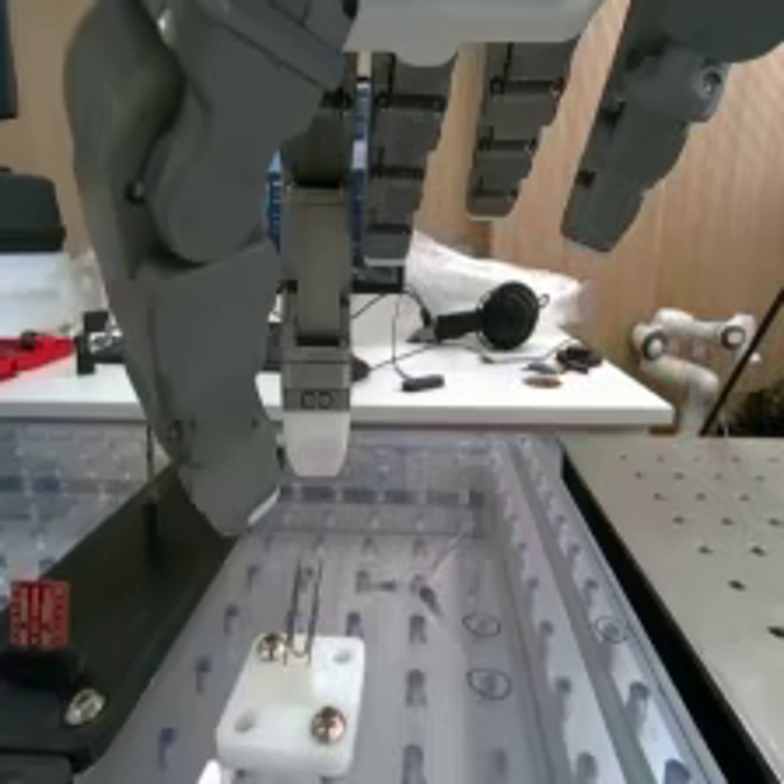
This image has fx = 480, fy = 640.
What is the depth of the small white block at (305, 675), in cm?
15.7
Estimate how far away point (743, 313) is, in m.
2.46
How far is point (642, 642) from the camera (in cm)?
17.7
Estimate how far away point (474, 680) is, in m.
0.16
